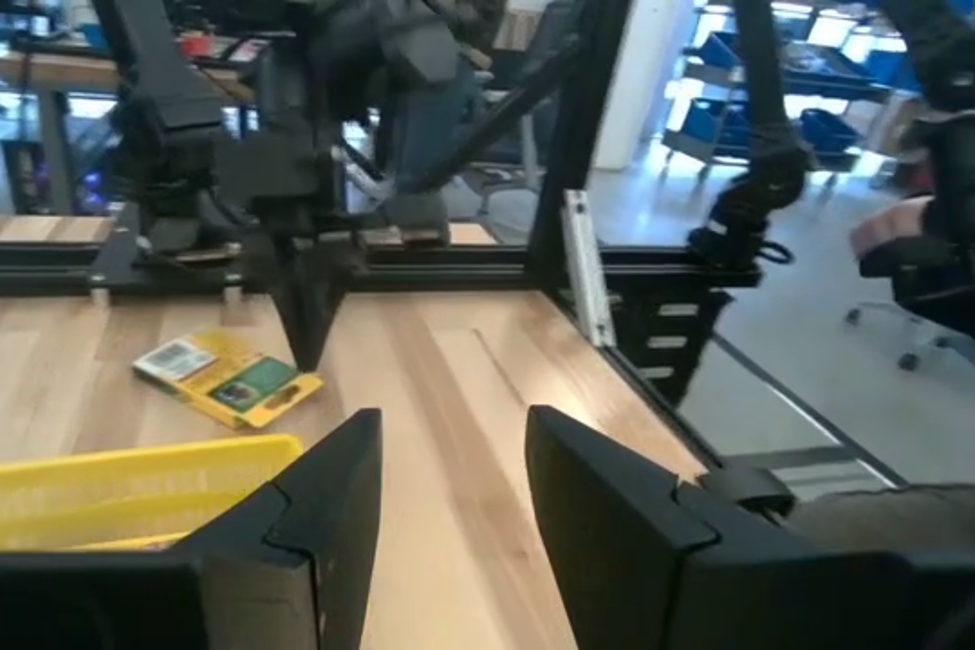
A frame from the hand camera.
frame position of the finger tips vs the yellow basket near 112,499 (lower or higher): higher
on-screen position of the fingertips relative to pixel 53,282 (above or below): below
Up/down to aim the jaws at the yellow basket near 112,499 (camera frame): down
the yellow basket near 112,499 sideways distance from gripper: left: 15 cm
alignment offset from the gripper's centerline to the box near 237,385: left: 13 cm; down: 12 cm
